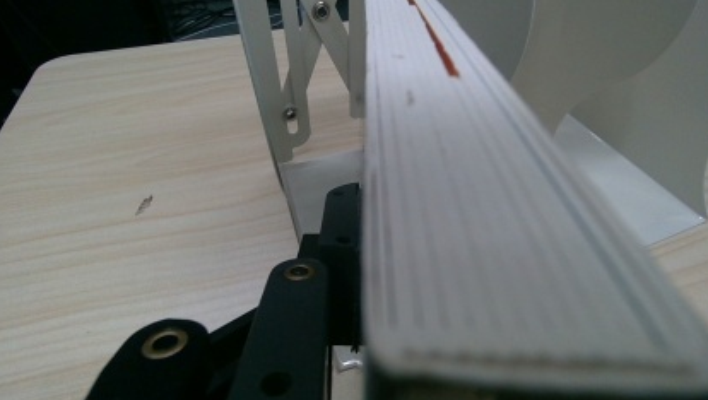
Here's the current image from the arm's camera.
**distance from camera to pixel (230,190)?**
Its depth is about 23.2 centimeters.

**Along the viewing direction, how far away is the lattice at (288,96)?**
That's 22.2 centimeters.

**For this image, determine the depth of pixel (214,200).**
It's about 22.6 centimeters away.

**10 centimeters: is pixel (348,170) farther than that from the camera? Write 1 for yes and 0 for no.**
1

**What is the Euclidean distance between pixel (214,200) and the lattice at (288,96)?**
roughly 7.7 centimeters

